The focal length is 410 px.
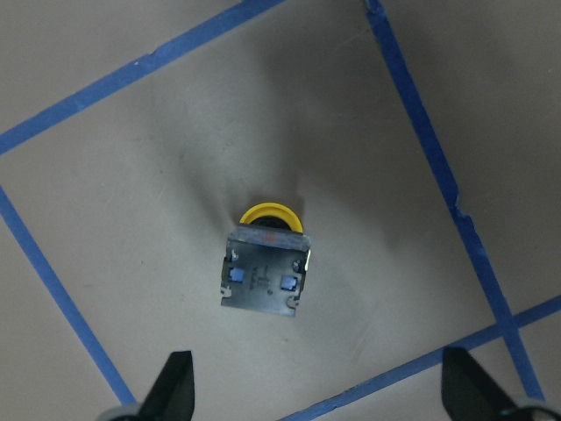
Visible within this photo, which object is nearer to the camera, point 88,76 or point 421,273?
point 88,76

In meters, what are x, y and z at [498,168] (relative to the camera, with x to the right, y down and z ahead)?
(0.126, -0.024, 0.239)

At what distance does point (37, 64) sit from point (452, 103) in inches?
9.26

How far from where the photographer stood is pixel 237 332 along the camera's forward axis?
258 millimetres

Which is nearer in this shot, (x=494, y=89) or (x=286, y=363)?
(x=494, y=89)

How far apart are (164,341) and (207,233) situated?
0.252 ft

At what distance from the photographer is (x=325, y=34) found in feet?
0.735

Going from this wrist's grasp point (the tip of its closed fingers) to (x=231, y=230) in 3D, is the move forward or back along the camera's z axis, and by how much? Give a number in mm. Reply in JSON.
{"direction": "forward", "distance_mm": 84}

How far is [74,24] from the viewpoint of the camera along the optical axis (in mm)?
222

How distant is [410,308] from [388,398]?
6.5 centimetres

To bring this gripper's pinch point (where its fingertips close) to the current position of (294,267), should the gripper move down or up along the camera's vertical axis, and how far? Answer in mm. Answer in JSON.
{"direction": "up", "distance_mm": 33}

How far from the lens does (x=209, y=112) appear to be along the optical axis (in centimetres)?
23.2

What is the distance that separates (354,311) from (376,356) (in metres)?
0.034

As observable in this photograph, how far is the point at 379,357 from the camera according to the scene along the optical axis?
26.1cm

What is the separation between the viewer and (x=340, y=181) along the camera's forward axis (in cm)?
23.9

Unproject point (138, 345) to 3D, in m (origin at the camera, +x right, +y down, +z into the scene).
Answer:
(-0.093, 0.086, 0.259)

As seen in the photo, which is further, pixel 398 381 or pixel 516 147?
pixel 398 381

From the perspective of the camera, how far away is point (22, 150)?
23.5cm

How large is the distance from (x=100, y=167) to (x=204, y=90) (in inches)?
2.99

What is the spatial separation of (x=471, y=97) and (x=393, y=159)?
55mm

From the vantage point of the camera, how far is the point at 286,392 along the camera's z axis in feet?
0.873

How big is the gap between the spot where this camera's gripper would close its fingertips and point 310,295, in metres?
0.093

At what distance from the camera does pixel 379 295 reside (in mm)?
253

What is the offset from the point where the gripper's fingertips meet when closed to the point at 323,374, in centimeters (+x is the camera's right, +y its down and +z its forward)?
(1.4, 4.9, 10.3)

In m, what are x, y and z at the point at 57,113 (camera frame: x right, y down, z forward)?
(-0.129, -0.055, 0.230)
